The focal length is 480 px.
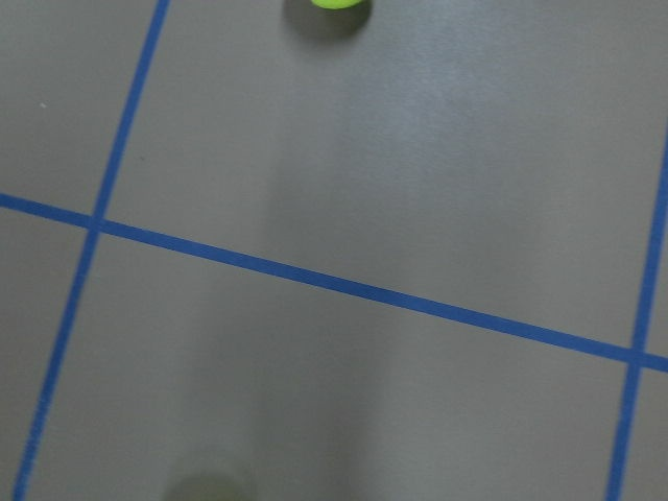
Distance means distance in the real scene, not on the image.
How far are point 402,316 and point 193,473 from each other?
0.19 metres

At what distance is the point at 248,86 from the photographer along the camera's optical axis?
37.2 cm

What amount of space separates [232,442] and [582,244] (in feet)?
0.95

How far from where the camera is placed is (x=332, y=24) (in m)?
0.37

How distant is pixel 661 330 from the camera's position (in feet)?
1.10

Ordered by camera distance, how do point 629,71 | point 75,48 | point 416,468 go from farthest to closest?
point 75,48
point 629,71
point 416,468

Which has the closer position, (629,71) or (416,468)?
(416,468)

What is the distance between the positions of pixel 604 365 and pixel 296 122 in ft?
0.93

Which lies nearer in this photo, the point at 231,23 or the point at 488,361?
the point at 488,361

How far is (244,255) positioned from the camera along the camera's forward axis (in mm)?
358

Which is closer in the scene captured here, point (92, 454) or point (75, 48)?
point (92, 454)

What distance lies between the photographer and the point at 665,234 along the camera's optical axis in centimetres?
34.4

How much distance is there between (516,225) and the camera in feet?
1.15

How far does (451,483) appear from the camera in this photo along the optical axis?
0.33m

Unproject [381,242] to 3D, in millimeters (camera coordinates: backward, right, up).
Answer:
(-354, 35, 4)

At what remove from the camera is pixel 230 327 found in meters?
0.35

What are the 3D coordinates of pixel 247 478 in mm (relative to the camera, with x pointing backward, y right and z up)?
(-340, -61, -163)

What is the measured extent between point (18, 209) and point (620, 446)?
47.3 centimetres

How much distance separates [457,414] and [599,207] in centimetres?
18.1

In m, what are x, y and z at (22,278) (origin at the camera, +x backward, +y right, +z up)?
(-0.364, -0.236, -0.022)

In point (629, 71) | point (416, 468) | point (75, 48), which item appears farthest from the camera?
point (75, 48)

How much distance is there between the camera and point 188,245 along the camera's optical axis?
0.36 metres

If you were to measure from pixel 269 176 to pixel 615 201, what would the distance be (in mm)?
253
